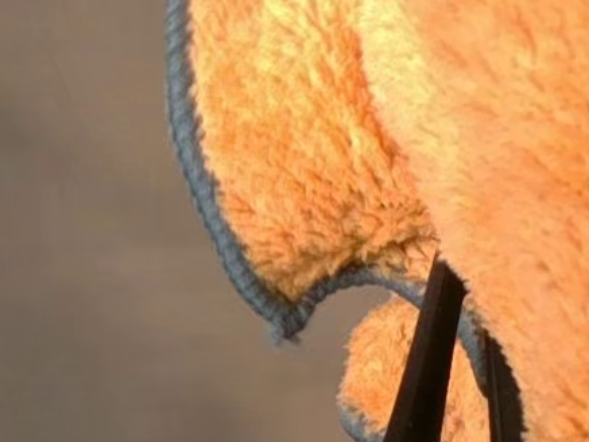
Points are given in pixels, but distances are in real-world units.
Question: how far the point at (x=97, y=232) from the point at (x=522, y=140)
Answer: around 0.210 metres

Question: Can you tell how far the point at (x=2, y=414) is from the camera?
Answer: around 0.385 metres

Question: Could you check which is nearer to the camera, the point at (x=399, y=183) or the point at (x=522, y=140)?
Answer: the point at (x=522, y=140)

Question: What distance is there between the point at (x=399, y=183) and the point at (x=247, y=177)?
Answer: around 0.019 metres

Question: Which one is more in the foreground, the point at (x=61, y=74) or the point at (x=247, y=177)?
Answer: the point at (x=247, y=177)

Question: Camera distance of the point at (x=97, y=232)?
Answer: around 0.269 metres

